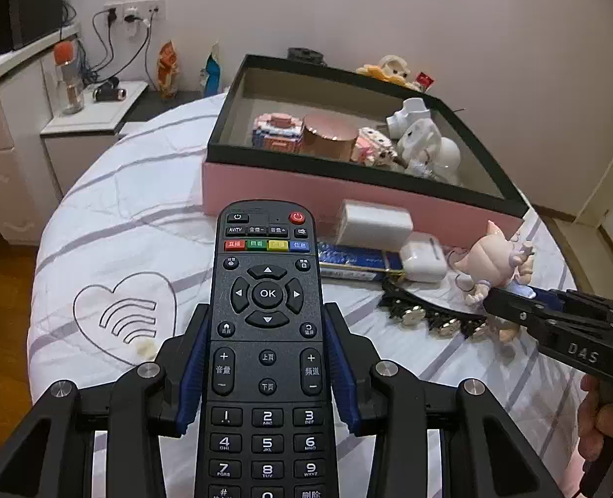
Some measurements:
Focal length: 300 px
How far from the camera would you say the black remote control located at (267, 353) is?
Approximately 0.103 metres
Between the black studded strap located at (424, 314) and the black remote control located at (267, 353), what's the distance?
Approximately 0.128 metres
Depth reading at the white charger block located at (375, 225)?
Approximately 0.199 metres
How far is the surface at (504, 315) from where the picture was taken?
Approximately 0.181 metres
